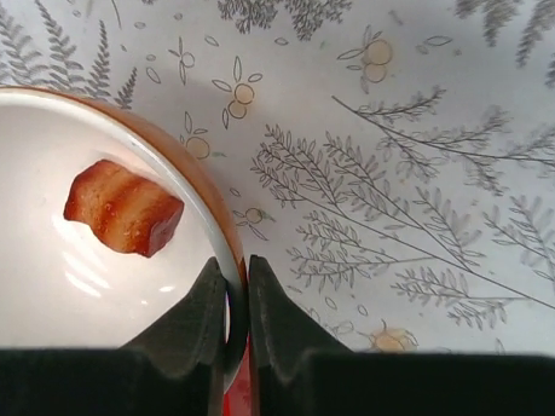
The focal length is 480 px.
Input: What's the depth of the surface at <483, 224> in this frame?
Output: Approximately 0.200 meters
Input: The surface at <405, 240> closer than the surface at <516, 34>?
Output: Nope
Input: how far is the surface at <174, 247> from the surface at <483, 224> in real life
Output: Approximately 0.125 meters
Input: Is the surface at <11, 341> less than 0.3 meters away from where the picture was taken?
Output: Yep
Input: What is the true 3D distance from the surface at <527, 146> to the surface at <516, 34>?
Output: Approximately 0.041 meters
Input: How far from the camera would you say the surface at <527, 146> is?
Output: Approximately 0.186 meters
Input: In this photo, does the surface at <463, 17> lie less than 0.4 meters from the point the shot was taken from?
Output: Yep
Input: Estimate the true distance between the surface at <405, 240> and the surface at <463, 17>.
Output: Approximately 0.092 meters
